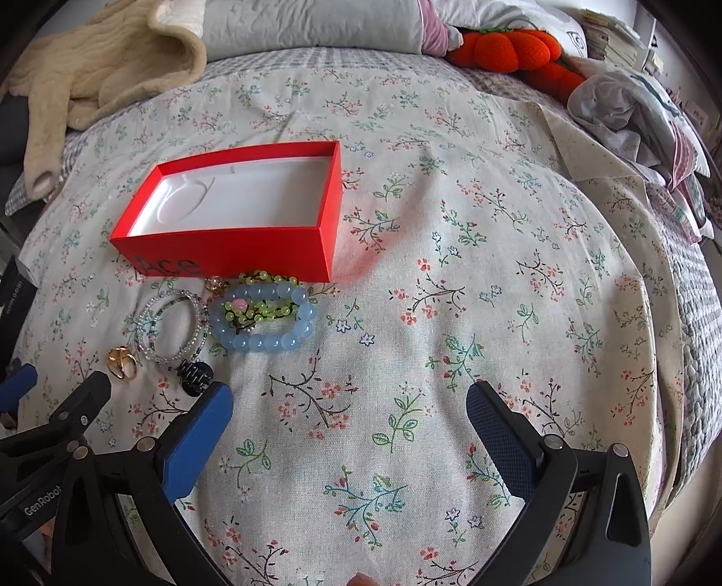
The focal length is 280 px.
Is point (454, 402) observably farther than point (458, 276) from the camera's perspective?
No

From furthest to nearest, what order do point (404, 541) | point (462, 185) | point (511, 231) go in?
point (462, 185) → point (511, 231) → point (404, 541)

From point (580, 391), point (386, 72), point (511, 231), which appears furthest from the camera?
point (386, 72)

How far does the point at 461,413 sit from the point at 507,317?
0.08 m

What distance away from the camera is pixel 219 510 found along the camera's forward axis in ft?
0.39

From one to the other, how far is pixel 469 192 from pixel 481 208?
0.02m

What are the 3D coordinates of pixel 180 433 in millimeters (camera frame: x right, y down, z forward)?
(-54, 40, 67)

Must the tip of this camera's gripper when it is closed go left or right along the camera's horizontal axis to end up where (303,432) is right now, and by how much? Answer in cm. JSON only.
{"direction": "left", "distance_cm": 3.0}

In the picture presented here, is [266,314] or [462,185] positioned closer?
[266,314]

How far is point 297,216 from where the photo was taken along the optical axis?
6.73 inches

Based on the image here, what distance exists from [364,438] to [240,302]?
4.81 inches

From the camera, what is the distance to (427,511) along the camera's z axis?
128 millimetres

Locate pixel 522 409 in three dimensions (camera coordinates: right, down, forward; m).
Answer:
(0.117, 0.072, 0.157)

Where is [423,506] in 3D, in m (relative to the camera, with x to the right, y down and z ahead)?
(0.042, 0.120, 0.129)

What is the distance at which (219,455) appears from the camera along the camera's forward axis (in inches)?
5.34

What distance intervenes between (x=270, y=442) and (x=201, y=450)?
0.242 ft

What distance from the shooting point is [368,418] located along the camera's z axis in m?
0.15

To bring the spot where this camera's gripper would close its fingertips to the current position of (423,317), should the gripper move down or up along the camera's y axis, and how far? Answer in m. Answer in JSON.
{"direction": "up", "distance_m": 0.028}

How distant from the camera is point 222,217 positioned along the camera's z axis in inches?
7.19

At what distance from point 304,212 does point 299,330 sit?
0.253 feet

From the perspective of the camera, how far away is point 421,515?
127mm

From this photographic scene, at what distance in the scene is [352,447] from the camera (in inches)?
5.65

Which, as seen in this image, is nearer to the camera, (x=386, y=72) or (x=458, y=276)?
(x=458, y=276)

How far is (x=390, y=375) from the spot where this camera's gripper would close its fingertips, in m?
0.05

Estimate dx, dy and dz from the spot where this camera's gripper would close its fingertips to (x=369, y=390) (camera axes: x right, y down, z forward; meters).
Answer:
(0.009, 0.015, 0.033)

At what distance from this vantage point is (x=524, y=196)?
0.824ft

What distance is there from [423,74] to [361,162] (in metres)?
0.31
